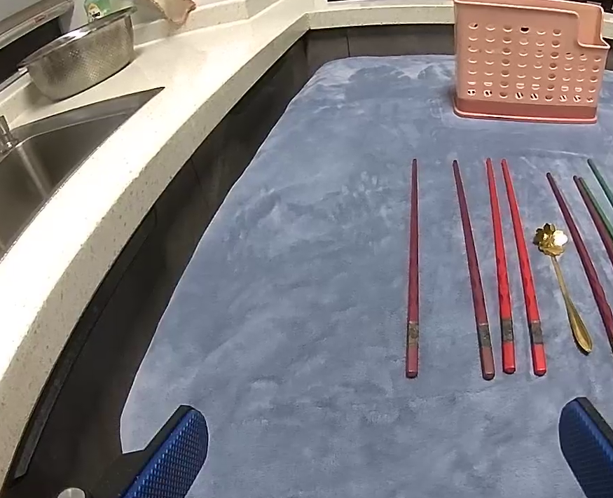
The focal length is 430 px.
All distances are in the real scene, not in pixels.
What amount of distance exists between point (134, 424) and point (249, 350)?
10.5 centimetres

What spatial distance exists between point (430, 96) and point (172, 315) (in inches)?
16.53

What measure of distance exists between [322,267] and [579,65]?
14.84 inches

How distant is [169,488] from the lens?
0.09m

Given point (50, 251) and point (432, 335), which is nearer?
point (432, 335)

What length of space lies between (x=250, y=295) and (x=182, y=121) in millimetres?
240

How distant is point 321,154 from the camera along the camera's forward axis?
46.6cm

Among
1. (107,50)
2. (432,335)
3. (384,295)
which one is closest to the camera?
(432,335)

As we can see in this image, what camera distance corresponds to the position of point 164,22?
0.88m

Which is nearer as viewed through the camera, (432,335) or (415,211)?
(432,335)

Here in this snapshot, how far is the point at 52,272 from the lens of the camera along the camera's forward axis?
1.002 feet

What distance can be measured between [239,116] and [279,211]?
259 millimetres

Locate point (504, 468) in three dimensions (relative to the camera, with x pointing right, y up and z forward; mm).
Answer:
(108, -124, 201)

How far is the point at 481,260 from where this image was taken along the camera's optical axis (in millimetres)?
314

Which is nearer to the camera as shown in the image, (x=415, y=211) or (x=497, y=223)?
(x=497, y=223)

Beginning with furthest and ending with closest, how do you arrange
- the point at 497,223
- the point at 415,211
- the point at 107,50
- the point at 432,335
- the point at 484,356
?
the point at 107,50
the point at 415,211
the point at 497,223
the point at 432,335
the point at 484,356

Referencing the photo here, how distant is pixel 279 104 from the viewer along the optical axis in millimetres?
737

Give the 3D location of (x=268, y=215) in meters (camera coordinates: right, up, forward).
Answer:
(-0.036, 0.032, 0.407)

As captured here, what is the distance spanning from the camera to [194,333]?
1.061 feet

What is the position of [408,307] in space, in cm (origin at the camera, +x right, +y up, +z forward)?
(7.1, -4.1, 29.4)

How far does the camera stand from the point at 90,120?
1.968 ft

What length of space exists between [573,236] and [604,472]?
0.960ft

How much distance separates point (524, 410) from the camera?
0.22m
